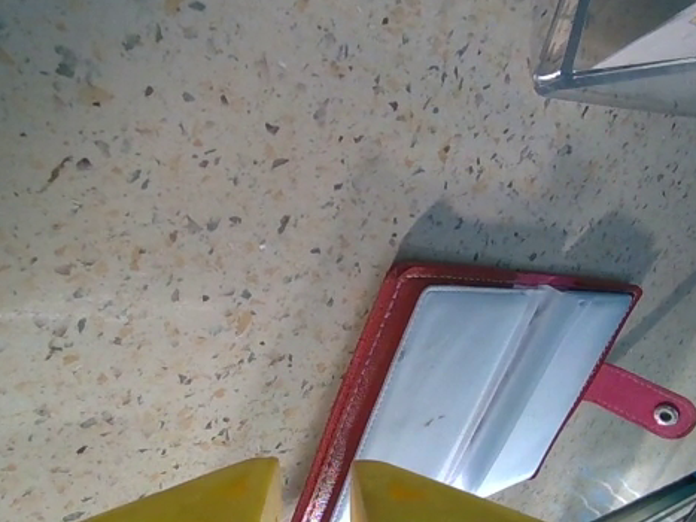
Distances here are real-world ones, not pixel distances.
how far apart the spot at pixel (541, 516) and the spot at pixel (628, 296)
=> ~172 mm
What's the camera depth reading for the spot at pixel (353, 425)?
=> ~165 mm
Okay, the spot at pixel (388, 457) versus the spot at pixel (628, 296): which one's closer to the camera?
=> The spot at pixel (388, 457)
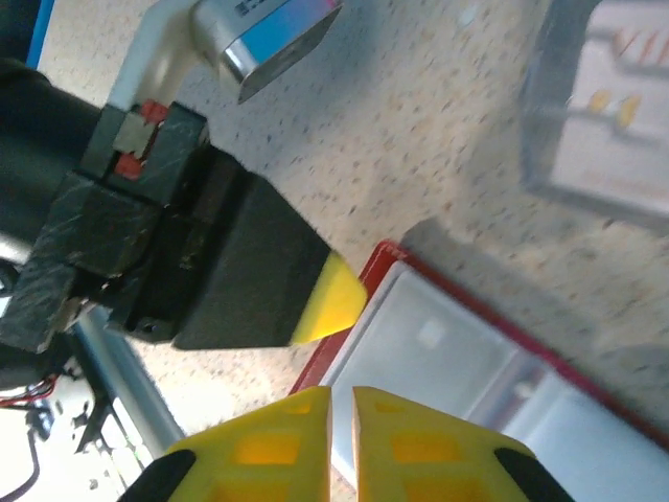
how far apart the spot at pixel (563, 104) and the spot at pixel (19, 86)
=> ~169 mm
What's the camera depth reading for the spot at pixel (563, 104)?
=> ~139 mm
Okay, the spot at pixel (425, 316) versus the spot at pixel (337, 156): which one's closer to the camera?
=> The spot at pixel (425, 316)
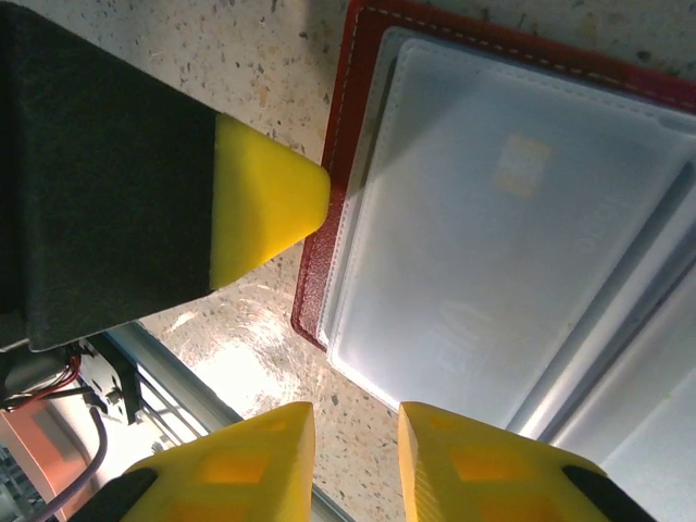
how far apart the spot at pixel (79, 460) and the spot at pixel (236, 21)
=> ~607 mm
What's the camera depth reading for the spot at pixel (144, 443)?
=> ~351 mm
Okay, the spot at pixel (662, 485) versus the spot at pixel (283, 465): which one's closer to the camera?
=> The spot at pixel (283, 465)
